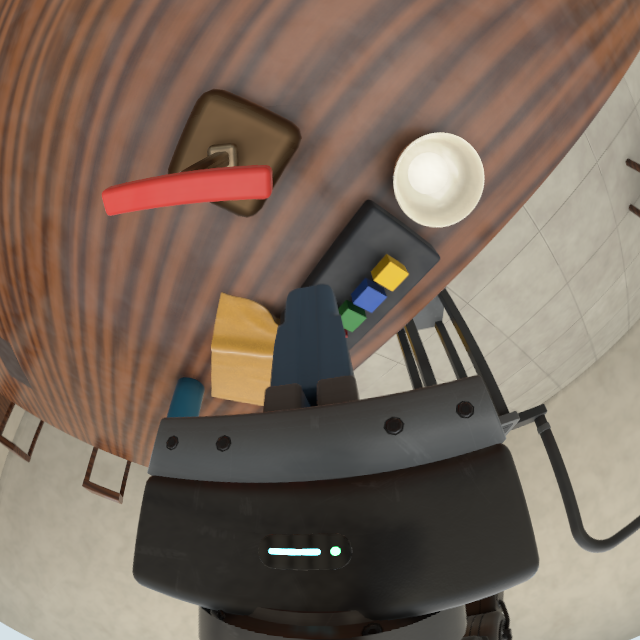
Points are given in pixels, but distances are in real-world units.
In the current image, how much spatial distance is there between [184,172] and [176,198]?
17 mm

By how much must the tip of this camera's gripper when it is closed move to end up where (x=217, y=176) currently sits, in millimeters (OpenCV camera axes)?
(-57, -80, 3)

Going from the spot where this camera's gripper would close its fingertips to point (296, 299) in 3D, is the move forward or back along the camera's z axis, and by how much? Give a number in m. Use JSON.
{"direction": "back", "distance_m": 0.019}

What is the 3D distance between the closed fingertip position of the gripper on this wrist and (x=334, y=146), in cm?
23.0

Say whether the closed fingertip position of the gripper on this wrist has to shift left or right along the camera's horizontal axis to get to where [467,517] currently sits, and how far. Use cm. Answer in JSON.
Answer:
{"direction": "right", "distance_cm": 3.0}

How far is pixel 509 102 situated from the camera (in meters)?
0.203

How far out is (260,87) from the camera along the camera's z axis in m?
0.210

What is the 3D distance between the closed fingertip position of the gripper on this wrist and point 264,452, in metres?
0.079

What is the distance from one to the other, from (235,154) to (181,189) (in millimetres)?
109

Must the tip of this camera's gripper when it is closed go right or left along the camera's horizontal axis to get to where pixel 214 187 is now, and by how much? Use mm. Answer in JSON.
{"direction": "left", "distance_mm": 60}

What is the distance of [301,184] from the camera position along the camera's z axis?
0.291 meters

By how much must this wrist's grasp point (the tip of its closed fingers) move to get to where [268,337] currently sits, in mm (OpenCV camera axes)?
(-86, 31, 328)

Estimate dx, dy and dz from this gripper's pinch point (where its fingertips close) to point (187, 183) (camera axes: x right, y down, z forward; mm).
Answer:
(-77, -79, 4)

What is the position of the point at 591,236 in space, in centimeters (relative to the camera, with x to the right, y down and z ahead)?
(170.7, -52.5, 106.7)

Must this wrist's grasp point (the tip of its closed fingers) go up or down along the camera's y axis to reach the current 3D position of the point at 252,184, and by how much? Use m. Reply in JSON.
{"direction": "up", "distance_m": 0.075}

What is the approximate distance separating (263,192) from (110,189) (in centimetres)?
10.7

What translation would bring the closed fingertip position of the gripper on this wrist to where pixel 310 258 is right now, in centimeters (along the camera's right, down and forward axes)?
(-1.2, -8.1, 22.9)

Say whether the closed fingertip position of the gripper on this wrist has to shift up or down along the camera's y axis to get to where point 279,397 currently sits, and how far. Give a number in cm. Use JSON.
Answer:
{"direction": "down", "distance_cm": 2.4}

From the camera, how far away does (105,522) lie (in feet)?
7.083

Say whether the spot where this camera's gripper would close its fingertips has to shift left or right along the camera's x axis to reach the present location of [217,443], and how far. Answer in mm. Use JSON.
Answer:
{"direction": "left", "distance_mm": 26}
